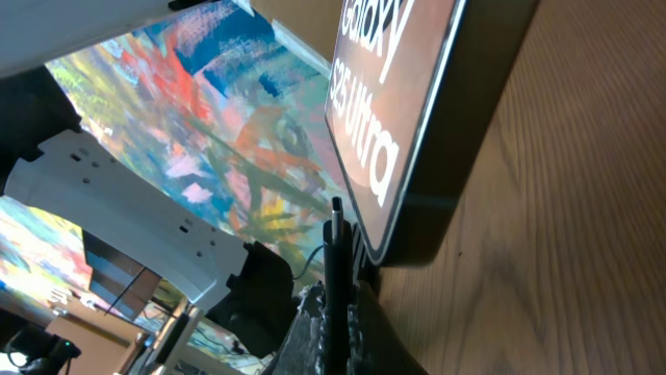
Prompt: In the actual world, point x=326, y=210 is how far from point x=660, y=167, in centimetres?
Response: 93.2 centimetres.

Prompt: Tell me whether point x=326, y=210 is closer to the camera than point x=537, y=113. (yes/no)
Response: No.

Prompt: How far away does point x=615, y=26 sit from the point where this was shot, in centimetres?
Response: 34.1 centimetres.

